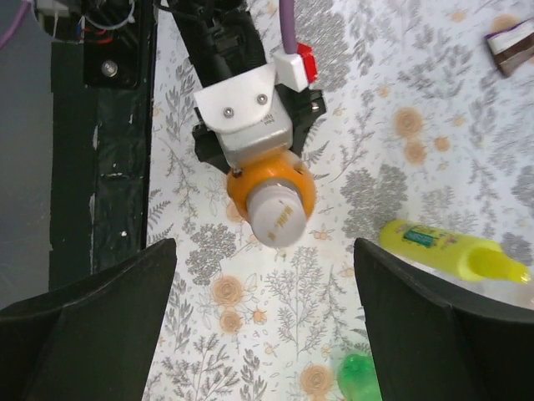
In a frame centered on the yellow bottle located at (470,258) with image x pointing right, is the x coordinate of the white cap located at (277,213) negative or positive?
negative
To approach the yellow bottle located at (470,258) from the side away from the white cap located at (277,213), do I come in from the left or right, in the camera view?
right
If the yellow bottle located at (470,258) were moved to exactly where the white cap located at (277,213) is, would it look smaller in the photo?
no
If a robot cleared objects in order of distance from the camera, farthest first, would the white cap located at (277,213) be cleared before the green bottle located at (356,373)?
no
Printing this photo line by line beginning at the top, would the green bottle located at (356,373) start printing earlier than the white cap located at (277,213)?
no
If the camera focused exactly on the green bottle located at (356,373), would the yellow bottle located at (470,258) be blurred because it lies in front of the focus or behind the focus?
in front of the focus
